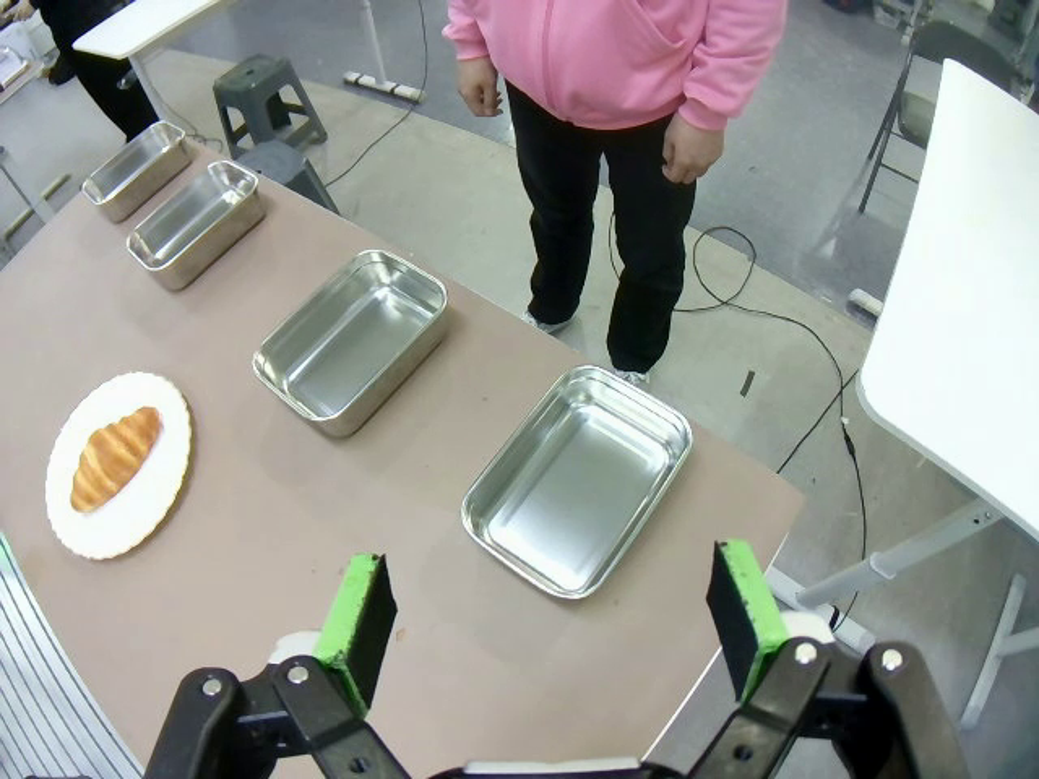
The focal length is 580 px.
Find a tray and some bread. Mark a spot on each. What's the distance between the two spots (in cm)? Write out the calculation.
Tray: pixel (569, 494), depth ≈ 51.5 cm
Bread: pixel (117, 450), depth ≈ 51.9 cm
Difference across the image ≈ 47.4 cm
Depth difference = 51.9 - 51.5 = 0.4 cm
Straight-line distance = sqrt(difference across the image^2 + depth difference^2) = sqrt(47.4^2 + 0.4^2) = 47.4 cm
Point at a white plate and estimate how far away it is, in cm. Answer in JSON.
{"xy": [109, 531], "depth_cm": 49.2}
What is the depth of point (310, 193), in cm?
156.7
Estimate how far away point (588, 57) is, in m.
0.681
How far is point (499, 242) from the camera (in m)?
1.903
